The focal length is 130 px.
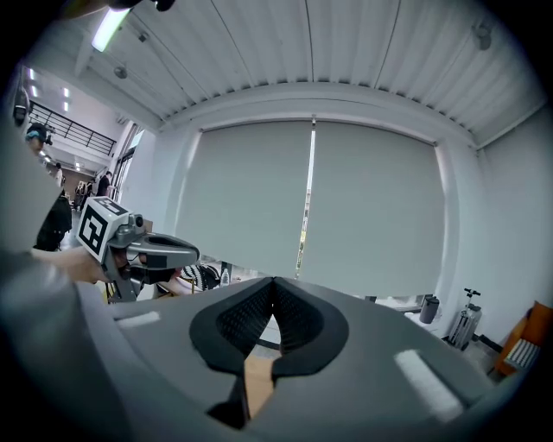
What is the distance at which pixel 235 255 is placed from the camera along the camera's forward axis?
1367 mm

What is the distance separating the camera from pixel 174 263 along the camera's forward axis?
160mm

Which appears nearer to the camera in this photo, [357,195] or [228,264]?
[357,195]

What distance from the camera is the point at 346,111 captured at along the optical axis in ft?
3.740

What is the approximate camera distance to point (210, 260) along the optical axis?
1492 mm

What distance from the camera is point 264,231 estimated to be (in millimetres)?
1325

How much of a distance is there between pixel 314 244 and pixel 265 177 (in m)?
0.860

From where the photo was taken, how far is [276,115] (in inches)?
53.92

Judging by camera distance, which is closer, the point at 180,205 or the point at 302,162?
the point at 302,162

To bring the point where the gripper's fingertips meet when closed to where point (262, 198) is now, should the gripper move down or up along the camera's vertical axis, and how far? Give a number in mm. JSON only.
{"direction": "up", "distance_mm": 244}

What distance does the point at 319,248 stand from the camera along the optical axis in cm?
119.6

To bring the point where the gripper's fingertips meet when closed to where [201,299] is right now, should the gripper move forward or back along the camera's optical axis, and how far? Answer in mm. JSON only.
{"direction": "back", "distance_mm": 45}

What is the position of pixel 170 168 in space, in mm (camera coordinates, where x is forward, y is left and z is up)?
(1508, 1529, 693)

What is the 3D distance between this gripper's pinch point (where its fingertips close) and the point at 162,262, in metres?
0.162

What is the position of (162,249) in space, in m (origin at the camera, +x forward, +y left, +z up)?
(0.149, 0.163, -0.047)

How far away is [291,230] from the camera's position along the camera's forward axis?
4.168 feet

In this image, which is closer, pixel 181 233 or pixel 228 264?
pixel 228 264

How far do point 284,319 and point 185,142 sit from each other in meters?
2.265

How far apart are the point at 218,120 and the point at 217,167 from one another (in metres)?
0.714

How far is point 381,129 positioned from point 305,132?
37.48 inches

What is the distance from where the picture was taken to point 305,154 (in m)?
1.314

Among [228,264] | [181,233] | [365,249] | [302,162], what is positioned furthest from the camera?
[181,233]

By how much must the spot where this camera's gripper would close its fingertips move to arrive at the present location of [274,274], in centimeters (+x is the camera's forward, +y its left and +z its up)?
(115.2, 2.4, -53.4)

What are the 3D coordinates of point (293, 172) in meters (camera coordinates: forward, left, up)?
(1.323, -0.166, 0.469)

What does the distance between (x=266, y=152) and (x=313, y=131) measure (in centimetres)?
59.5

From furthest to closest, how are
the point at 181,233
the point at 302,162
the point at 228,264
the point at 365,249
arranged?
the point at 181,233 > the point at 228,264 > the point at 302,162 > the point at 365,249

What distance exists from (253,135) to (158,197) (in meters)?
1.617
